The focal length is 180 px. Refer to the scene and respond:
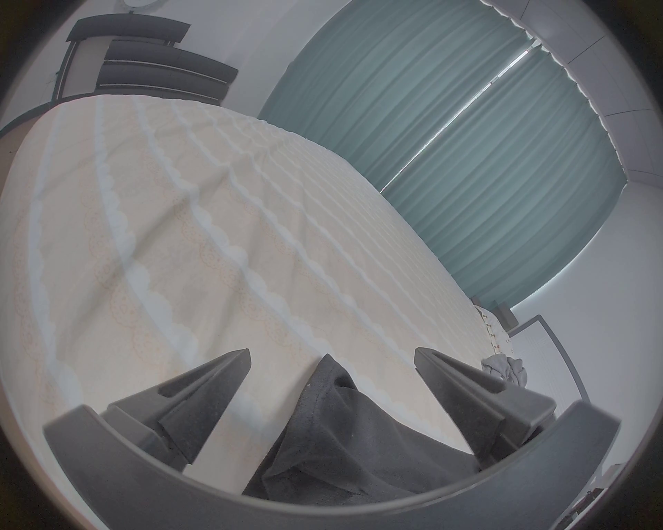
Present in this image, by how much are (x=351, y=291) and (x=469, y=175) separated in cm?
156.7

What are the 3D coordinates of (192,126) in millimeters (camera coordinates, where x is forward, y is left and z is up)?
(206, 236, 237)

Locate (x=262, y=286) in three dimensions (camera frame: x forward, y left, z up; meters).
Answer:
(0.145, 0.058, -0.017)

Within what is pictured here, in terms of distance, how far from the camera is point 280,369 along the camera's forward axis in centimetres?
11.4

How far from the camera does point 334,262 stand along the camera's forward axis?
24.1 centimetres

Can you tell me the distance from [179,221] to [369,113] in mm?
1706

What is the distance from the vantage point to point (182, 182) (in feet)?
0.466

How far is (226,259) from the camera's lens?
0.444 feet

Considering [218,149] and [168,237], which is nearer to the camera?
[168,237]

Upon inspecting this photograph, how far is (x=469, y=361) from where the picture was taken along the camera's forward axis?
0.387 m

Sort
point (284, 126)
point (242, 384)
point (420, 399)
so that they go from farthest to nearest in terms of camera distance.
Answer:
point (284, 126)
point (420, 399)
point (242, 384)

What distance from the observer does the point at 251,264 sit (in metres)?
0.150

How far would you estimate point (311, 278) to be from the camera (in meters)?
0.192

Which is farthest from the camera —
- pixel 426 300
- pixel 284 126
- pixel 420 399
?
pixel 284 126

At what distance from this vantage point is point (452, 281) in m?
1.019

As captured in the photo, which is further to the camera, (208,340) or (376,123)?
(376,123)

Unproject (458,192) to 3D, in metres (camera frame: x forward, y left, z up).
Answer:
(1.192, -1.020, 0.585)

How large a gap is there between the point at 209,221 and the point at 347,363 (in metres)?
0.184

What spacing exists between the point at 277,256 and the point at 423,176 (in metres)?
1.525

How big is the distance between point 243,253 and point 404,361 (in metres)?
0.230

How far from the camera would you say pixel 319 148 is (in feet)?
2.605

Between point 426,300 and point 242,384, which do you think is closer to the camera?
point 242,384

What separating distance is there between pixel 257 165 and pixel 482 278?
189.4 cm
